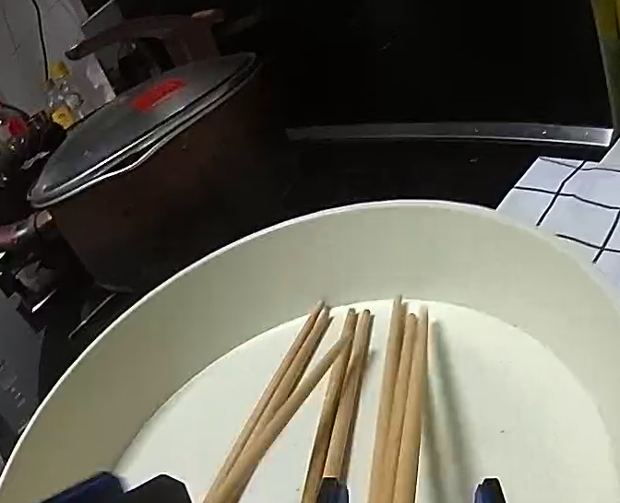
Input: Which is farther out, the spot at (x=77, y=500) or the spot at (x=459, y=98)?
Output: The spot at (x=459, y=98).
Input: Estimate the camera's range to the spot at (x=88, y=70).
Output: 104.0 centimeters.
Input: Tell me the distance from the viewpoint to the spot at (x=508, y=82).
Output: 47.0 centimeters.
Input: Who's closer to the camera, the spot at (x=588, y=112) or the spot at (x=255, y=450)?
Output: The spot at (x=255, y=450).
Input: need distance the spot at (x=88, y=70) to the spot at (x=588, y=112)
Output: 94.3 centimeters.
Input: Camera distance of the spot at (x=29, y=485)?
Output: 25.1 centimeters.
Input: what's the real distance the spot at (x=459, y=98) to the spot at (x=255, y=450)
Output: 39.6 centimeters.
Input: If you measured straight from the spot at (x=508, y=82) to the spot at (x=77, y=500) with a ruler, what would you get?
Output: 45.7 centimeters.
